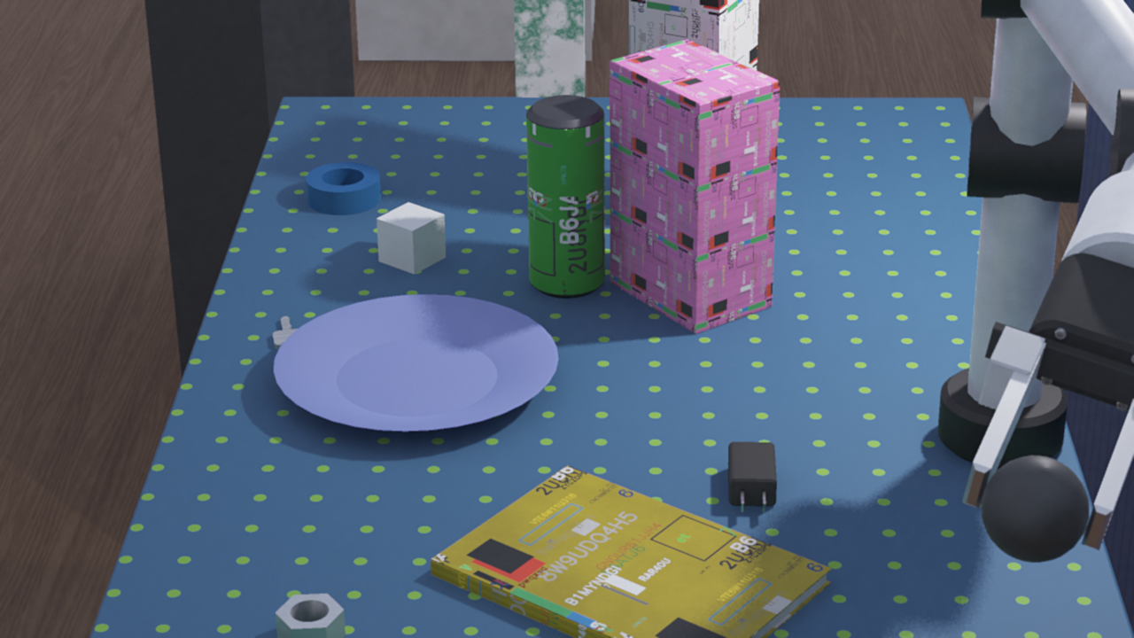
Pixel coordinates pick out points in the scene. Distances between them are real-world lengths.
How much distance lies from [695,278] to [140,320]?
2.183m

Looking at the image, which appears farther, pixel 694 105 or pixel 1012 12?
pixel 694 105

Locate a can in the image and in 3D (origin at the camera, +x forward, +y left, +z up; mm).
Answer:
(566, 196), at (1595, 0, 83)

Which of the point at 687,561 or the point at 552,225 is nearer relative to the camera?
the point at 687,561

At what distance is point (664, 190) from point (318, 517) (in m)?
0.344

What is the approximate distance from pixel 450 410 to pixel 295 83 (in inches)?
55.18

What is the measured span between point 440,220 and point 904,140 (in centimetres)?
41.6

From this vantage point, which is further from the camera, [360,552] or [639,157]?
[639,157]

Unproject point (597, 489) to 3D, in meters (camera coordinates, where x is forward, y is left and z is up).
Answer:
(1.393, -0.018, -0.101)

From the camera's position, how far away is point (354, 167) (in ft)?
5.876

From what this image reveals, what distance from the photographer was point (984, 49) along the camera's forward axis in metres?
4.602

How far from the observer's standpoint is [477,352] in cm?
155.9

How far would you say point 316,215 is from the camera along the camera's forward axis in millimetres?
1760

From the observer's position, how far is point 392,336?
1.576 metres

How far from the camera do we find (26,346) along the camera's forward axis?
354.7cm

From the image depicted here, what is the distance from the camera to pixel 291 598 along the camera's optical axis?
1.284 m

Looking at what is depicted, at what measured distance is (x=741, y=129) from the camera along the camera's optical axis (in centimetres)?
153.9

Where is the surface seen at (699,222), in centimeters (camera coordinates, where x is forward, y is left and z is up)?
(154.9, -8.7, 6.3)
